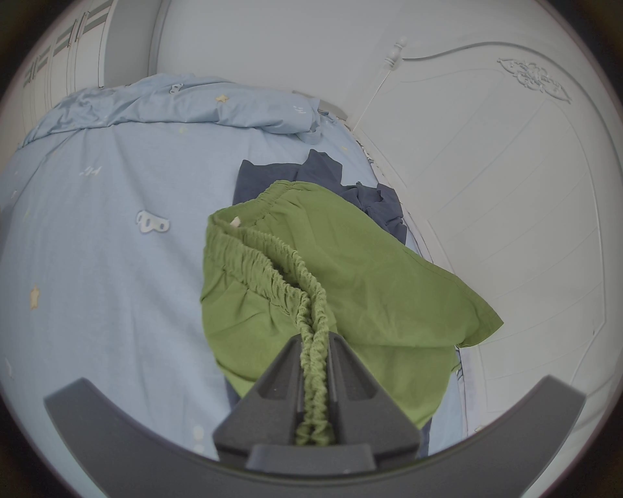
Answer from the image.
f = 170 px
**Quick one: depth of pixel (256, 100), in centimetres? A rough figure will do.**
36 centimetres from the camera.

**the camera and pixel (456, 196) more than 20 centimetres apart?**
Yes.

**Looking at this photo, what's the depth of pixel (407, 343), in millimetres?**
Pixel (407, 343) sits about 175 millimetres away.

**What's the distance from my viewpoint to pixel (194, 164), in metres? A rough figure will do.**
Roughly 0.24 metres from the viewpoint.

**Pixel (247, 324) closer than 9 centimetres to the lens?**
No.

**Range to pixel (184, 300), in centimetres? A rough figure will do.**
14 centimetres, roughly.

